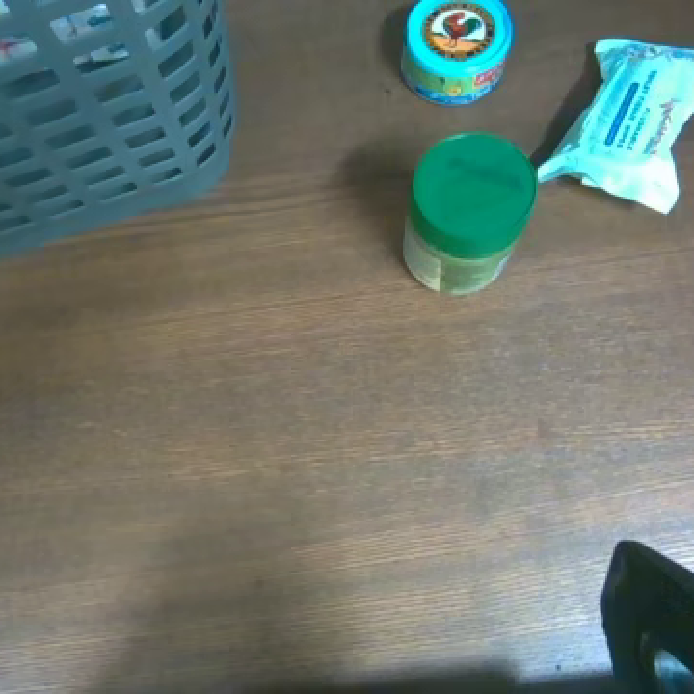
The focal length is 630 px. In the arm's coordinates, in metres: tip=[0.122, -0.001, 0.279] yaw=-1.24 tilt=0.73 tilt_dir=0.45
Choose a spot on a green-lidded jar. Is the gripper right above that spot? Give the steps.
Green-lidded jar: pixel (473, 189)
Spot straight below the gripper: (339, 547)
Offset right in the image ~ 0.078 m
Offset up in the image ~ 0.185 m
Image right, in the arm's axes = (cos(yaw), sin(yaw)) = (cos(-1.24), sin(-1.24)) = (0.325, -0.946)
Image up, in the arm's axes = (-sin(yaw), cos(yaw)) = (0.946, 0.325)
Move = offset right * image right + offset up * image up = 0.078 * (0.325, -0.946) + 0.185 * (0.946, 0.325) = (0.200, -0.014) m
Goal = tip + move = (0.122, -0.001) + (0.200, -0.014) = (0.322, -0.015) m
Length of the move = sqrt(0.200**2 + (-0.014)**2) = 0.200 m
Lined up (within 0.02 m)? 0.200 >= 0.02, so no
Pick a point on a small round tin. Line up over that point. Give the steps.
Small round tin: pixel (459, 31)
Spot straight below the gripper: (339, 547)
Offset right in the image ~ 0.091 m
Offset up in the image ~ 0.337 m
Image right, in the arm's axes = (cos(yaw), sin(yaw)) = (cos(-1.24), sin(-1.24)) = (0.325, -0.946)
Image up, in the arm's axes = (-sin(yaw), cos(yaw)) = (0.946, 0.325)
Move = offset right * image right + offset up * image up = 0.091 * (0.325, -0.946) + 0.337 * (0.946, 0.325) = (0.348, 0.023) m
Goal = tip + move = (0.122, -0.001) + (0.348, 0.023) = (0.470, 0.022) m
Length of the move = sqrt(0.348**2 + 0.023**2) = 0.349 m
Already lined up (within 0.02 m)? 0.349 >= 0.02, so no
